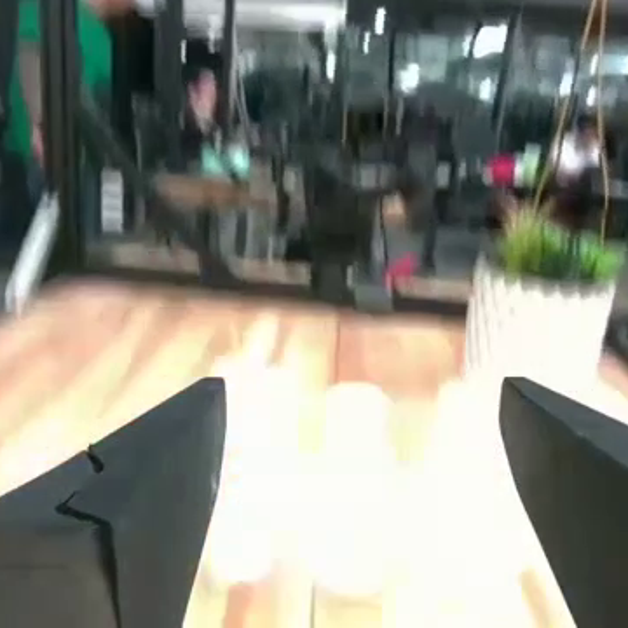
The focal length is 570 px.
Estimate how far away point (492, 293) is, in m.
0.53
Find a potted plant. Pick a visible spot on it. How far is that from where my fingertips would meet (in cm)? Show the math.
Where the fingertips would meet: pixel (376, 410), depth ≈ 10.9 cm
Potted plant: pixel (548, 269), depth ≈ 51.6 cm
Forward = object depth - fingertip depth = 51.6 - 10.9 = 40.7 cm
Right of the fingertips ≈ 19.7 cm
Down from the fingertips ≈ -5.8 cm
Distance = √(forward² + right² + down²) = √(40.7² + 19.7² + (-5.8)²) = 45.6 cm
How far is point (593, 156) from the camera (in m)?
3.60
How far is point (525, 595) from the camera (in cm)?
32.4
